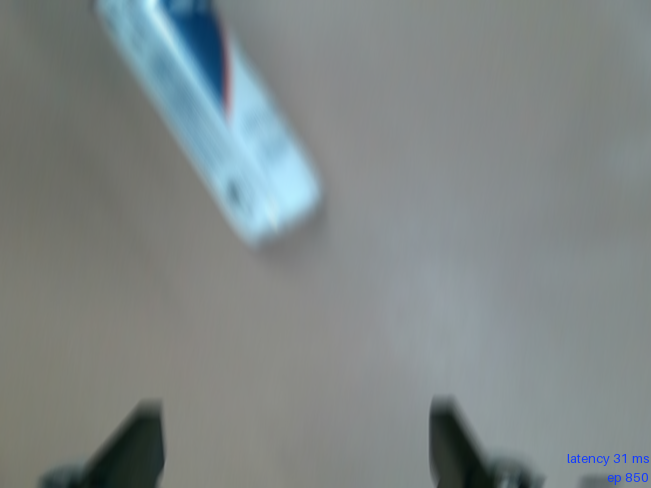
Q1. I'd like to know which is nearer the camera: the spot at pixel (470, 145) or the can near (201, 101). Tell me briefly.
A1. Going with the can near (201, 101).

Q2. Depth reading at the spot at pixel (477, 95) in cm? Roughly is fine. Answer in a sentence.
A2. I'd say 37 centimeters.

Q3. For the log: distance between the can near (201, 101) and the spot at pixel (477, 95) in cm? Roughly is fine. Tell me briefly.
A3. Approximately 22 centimeters.

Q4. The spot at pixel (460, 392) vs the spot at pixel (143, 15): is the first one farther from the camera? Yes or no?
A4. Yes

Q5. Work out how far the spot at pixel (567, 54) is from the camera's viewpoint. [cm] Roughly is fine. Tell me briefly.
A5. Depth: 36 centimeters.

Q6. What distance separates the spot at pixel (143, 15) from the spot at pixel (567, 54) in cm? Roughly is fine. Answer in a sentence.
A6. My estimate is 32 centimeters.

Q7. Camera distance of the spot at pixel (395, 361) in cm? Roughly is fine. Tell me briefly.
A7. Roughly 42 centimeters.

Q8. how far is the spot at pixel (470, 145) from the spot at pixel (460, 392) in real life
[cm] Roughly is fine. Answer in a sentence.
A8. I get 23 centimeters.

